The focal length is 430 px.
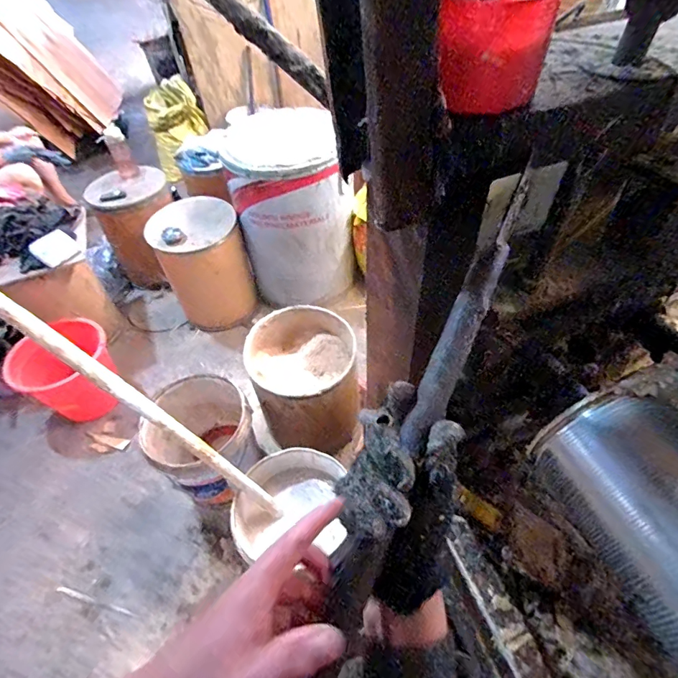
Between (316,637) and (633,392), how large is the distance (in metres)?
0.563

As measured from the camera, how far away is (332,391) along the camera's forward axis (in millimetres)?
1190

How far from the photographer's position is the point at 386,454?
30.2 centimetres

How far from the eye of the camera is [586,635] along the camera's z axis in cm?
68.5

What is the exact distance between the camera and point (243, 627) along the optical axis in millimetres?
240

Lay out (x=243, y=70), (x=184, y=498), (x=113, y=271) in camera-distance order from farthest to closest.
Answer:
(x=243, y=70) → (x=113, y=271) → (x=184, y=498)

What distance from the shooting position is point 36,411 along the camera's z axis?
5.255 ft

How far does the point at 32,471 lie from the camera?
1441mm

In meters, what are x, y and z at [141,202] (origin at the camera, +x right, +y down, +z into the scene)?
(-0.774, -0.532, 1.681)

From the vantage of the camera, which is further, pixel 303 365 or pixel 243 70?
pixel 243 70

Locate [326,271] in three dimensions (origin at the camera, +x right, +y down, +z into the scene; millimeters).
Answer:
(-51, -271, 1732)

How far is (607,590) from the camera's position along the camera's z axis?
2.337 ft

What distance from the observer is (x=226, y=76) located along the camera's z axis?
2.306 metres

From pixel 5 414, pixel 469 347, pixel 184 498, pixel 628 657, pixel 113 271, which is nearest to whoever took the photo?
pixel 469 347

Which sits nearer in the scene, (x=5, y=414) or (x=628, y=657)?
(x=628, y=657)

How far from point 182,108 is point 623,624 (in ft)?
8.609

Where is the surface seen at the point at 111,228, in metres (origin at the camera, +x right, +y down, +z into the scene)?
(-0.964, -0.467, 1.822)

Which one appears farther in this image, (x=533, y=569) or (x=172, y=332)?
(x=172, y=332)

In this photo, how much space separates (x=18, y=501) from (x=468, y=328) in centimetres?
161.8

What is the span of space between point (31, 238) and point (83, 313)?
307 millimetres

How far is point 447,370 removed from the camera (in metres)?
0.342

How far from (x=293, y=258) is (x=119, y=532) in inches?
42.56

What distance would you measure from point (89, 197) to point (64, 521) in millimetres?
1233
